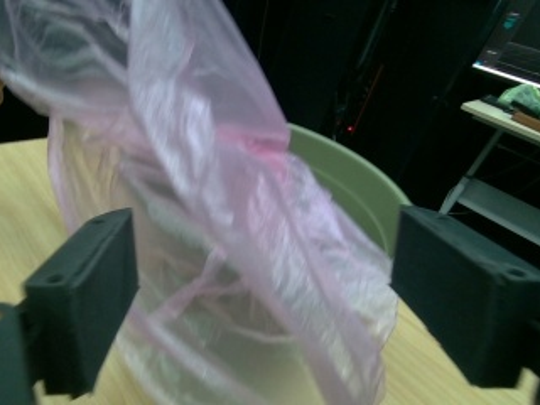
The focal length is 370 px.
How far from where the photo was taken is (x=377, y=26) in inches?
74.23

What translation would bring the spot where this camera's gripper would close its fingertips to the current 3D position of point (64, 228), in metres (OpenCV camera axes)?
(-0.247, 0.025, 0.309)

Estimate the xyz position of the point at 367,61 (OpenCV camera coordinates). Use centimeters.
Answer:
(50.6, -74.4, 198.6)

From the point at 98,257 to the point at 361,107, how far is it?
214.9 cm

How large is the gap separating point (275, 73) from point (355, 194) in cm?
170.8

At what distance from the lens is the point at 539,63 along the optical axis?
64.92 inches

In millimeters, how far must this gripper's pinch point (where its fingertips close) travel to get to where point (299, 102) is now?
1884

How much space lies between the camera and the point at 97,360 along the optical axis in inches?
2.75

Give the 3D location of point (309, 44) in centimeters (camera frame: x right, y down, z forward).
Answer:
(19.0, -77.4, 182.0)

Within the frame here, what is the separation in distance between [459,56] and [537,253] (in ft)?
3.617

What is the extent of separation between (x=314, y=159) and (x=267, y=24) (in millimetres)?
1586

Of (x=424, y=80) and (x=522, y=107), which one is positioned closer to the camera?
(x=522, y=107)

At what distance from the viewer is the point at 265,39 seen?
1.780 metres

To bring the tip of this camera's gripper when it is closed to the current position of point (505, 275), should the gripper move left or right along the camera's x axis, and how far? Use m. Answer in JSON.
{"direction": "right", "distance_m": 0.044}

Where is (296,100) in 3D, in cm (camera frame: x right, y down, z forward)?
(13.0, -52.8, 191.8)

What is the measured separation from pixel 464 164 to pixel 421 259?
2020 millimetres

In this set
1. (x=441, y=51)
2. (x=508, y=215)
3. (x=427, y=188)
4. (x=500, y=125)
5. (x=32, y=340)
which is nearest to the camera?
(x=32, y=340)

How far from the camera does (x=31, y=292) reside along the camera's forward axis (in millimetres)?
59

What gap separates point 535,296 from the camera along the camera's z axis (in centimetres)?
6.9

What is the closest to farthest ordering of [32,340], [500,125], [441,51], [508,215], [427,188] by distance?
[32,340] < [500,125] < [441,51] < [508,215] < [427,188]

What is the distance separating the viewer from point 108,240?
7.6cm

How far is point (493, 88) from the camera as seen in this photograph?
1.676 meters

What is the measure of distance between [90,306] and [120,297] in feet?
0.056

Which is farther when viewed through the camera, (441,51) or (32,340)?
(441,51)

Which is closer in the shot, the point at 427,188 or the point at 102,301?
the point at 102,301

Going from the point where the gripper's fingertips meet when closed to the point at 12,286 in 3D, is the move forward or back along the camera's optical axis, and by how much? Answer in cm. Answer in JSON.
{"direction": "forward", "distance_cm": 22.5}

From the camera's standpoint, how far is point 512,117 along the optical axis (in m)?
1.439
